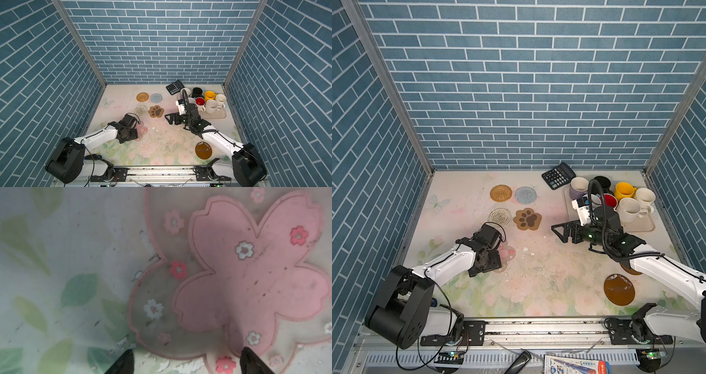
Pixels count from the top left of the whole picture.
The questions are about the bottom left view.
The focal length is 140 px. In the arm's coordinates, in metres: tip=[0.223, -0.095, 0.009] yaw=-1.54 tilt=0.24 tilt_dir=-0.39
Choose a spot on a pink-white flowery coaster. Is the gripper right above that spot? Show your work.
Pink-white flowery coaster: pixel (249, 269)
Going straight down, the gripper lands at: (185, 351)
Error right in the picture ≈ 0.040 m
Error up in the picture ≈ 0.051 m
Picture right, in the arm's axes = (cos(yaw), sin(yaw)) = (cos(-1.54), sin(-1.54)) = (0.031, -1.000)
Picture up, in the arm's axes = (-sin(yaw), cos(yaw)) = (1.000, 0.031)
Move = error right * picture right + error up * picture up = 0.040 * (0.031, -1.000) + 0.051 * (1.000, 0.031) = (0.052, -0.038) m
Target = tip + move = (0.223, -0.095) + (0.052, -0.038) = (0.275, -0.133) m
Length of the move = sqrt(0.052^2 + (-0.038)^2) = 0.064 m
Lined up (within 0.02 m)? 0.064 >= 0.02, so no
